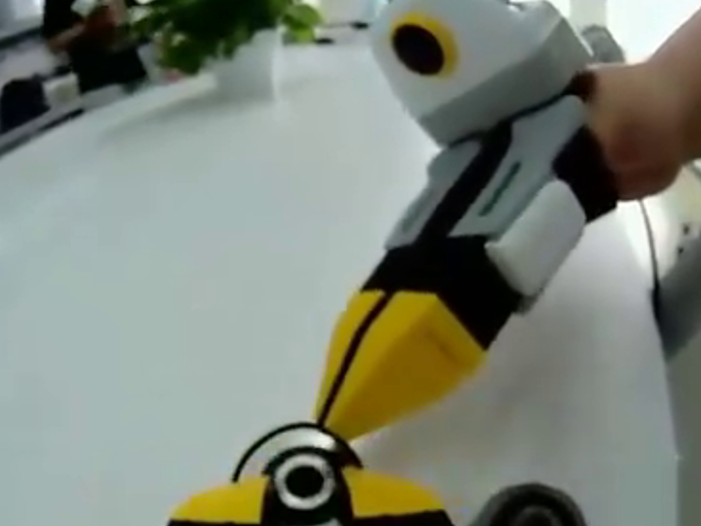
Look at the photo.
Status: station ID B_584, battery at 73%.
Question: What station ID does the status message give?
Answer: The station ID is B_584.

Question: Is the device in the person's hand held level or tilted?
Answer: Tilted, with its tip pointing down

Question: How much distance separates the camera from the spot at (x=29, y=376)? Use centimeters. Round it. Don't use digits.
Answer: Seventeen centimetres.

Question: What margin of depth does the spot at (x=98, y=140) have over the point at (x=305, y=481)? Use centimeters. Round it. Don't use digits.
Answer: Forty-nine centimetres.

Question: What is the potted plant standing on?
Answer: The potted plant is standing on the white table.

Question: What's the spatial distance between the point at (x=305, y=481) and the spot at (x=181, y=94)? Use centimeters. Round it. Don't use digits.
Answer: Ninety-seven centimetres.

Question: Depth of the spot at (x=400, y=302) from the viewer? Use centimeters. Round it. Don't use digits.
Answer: Eleven centimetres.

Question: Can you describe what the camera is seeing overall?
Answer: A hand reaches in from the right, holding a white, black and yellow device with a pointed end over a pale tabletop. A leafy plant in a white pot stands farther back, and yellow and black parts show at the bottom edge. The background is bright and blurry.

